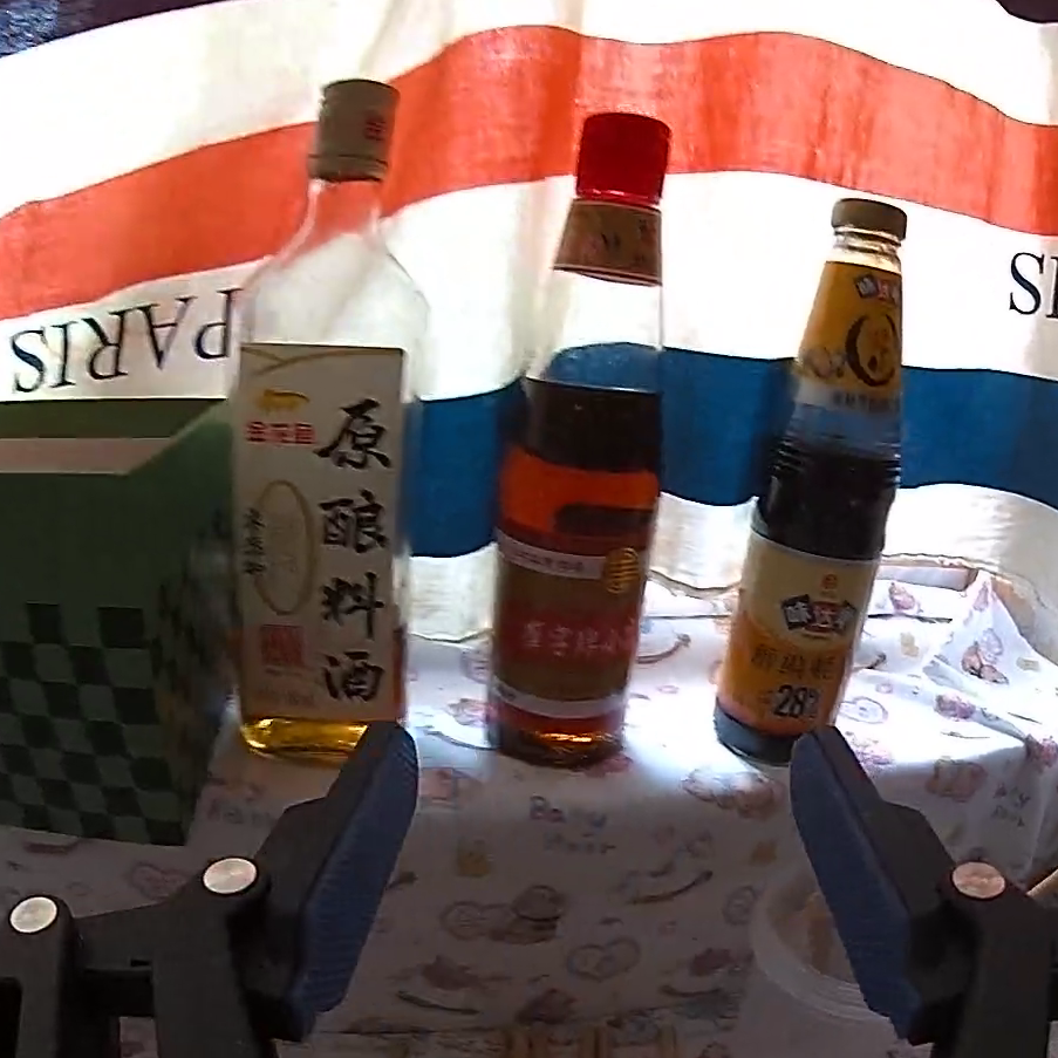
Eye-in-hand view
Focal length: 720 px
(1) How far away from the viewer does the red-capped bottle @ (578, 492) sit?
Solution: around 10.2 inches
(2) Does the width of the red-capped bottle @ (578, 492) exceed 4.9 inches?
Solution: no
